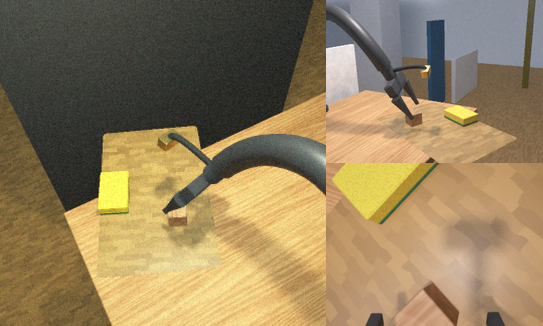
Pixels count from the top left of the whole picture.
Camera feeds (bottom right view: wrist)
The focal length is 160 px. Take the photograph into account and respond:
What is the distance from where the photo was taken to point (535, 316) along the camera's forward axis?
17.0 centimetres

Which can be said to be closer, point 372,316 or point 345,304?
point 372,316

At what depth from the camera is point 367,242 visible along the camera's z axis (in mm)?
218

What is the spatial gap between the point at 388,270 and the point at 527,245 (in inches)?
6.53

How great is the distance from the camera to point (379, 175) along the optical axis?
0.187m

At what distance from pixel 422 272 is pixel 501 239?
0.099 metres

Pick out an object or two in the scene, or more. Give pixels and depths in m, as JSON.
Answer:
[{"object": "sponge", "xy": [381, 184], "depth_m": 0.185}, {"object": "block", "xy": [427, 312], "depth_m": 0.150}]

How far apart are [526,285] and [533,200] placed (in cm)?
9.3

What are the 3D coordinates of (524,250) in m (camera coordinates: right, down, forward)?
(0.098, 0.006, 0.178)

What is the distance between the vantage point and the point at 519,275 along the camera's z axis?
177 millimetres

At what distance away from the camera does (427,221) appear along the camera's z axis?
20.4cm

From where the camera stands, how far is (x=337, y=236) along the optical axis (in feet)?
0.751

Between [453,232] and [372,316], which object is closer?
[372,316]

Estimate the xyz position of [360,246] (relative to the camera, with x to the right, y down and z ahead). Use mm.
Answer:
(-99, 3, 220)

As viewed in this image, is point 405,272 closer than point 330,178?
Yes

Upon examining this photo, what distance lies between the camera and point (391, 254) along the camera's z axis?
0.210 metres

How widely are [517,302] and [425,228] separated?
13.2 centimetres

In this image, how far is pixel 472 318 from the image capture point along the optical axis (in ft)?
0.600
